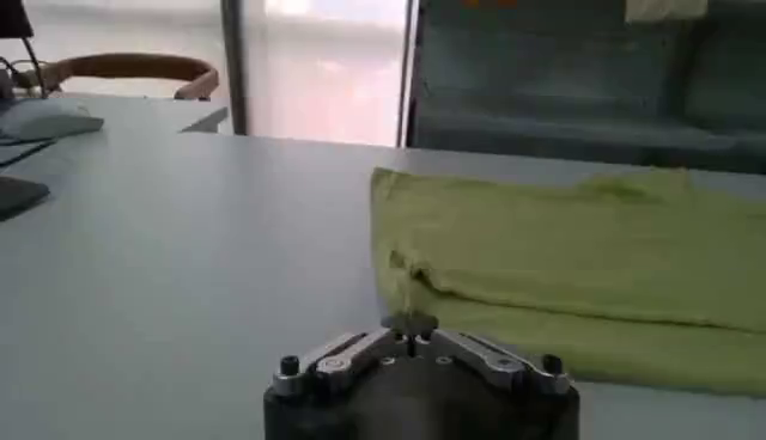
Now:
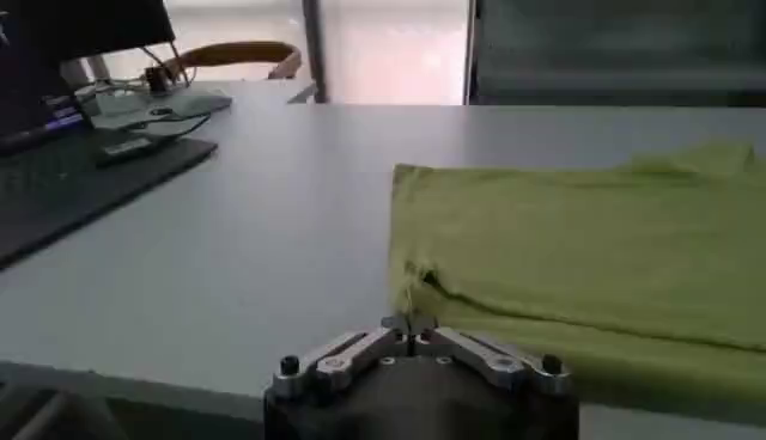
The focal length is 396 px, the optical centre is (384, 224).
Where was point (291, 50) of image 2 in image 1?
[206, 69]
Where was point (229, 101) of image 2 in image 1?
[98, 122]
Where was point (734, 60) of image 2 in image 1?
[650, 119]
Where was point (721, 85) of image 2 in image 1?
[646, 142]
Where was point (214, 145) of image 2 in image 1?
[45, 188]
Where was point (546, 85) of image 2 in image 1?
[486, 129]
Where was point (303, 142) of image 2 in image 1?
[191, 191]
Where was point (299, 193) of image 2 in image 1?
[164, 284]
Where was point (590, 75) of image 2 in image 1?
[529, 123]
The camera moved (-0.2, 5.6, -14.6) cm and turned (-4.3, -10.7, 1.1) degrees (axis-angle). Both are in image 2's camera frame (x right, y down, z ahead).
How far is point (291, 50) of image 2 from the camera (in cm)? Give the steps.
Match in image 1: (206, 69)
Lens distortion: small
Corrected for the turn = (206, 69) rotated by (4.3, 10.7, -1.1) degrees = (282, 48)
Disparity in x = 282 − 291 = -9 px, too small to triangulate
Depth by eye ≈ 165.7 cm
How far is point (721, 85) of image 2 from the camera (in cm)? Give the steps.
Match in image 1: (646, 142)
Lens distortion: small
Corrected for the turn = (646, 142) rotated by (4.3, 10.7, -1.1) degrees = (774, 87)
Disparity in x = 774 − 721 = 53 px
Pixels from centre = 774 − 384 = 390 px
Depth = (focal length × move right − pixels from centre × move ahead) ÷ disparity = (396 × (-0.2) − 390 × (-14.6)) ÷ 53 = (-79.2 − (-5694)) ÷ 53 = 5614.8 ÷ 53 = 105.9 cm
